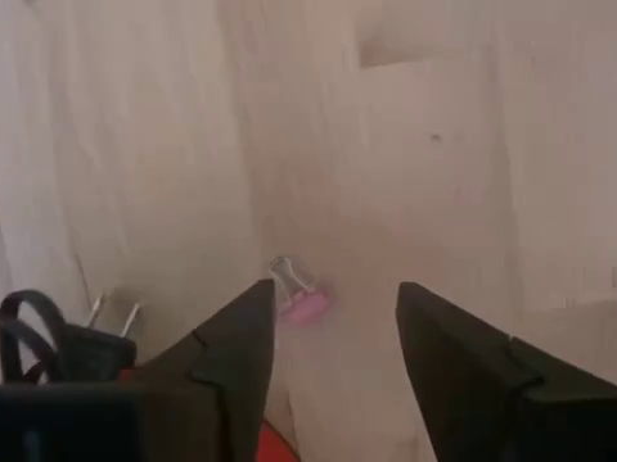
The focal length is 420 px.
Prompt: In the wrist-mounted camera's frame, is an up or a down shift needed to point at the little pink clip seen at (302, 303)?
A. down B. up
Response: A

Prompt: Along the gripper's pointing direction, how far is the fingertip plane from the little pink clip seen at (302, 303)?
A. 20 millimetres B. 41 millimetres
Response: B

